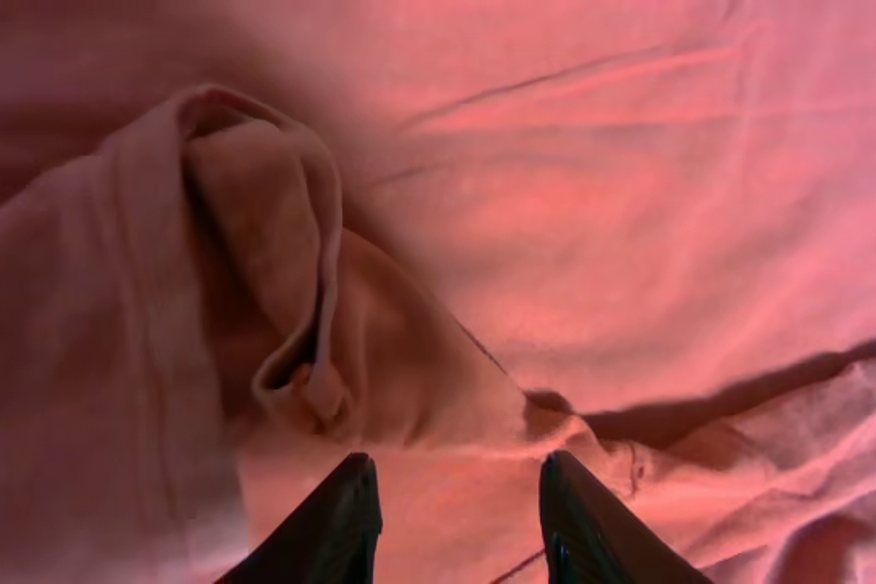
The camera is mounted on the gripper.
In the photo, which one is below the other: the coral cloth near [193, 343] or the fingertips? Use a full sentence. In the photo, the fingertips are below the coral cloth near [193, 343].
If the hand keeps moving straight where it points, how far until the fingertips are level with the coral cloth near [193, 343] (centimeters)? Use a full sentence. The remaining forward travel before the fingers are even with the coral cloth near [193, 343] is 2.2cm.
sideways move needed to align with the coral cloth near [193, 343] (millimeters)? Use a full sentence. Relative to the jaws, the side-to-side position of the coral cloth near [193, 343] is 54mm to the left.
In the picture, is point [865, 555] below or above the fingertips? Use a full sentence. In the picture, point [865, 555] is below the fingertips.
